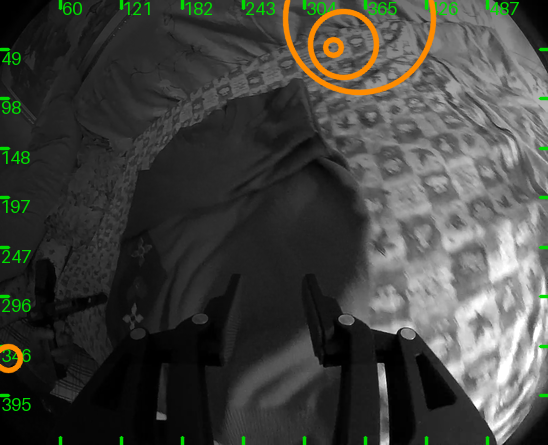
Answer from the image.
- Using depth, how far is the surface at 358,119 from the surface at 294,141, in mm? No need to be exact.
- 99 mm.
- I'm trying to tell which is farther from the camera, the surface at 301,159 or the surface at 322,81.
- The surface at 322,81.
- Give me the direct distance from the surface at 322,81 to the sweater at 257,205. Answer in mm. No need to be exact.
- 270 mm.
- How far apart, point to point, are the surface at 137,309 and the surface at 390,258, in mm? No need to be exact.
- 368 mm.
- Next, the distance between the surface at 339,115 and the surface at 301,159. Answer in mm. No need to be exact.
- 104 mm.
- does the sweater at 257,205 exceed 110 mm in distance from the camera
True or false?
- True.
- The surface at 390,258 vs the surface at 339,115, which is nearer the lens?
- The surface at 390,258.
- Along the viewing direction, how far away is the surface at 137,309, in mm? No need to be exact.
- 282 mm.
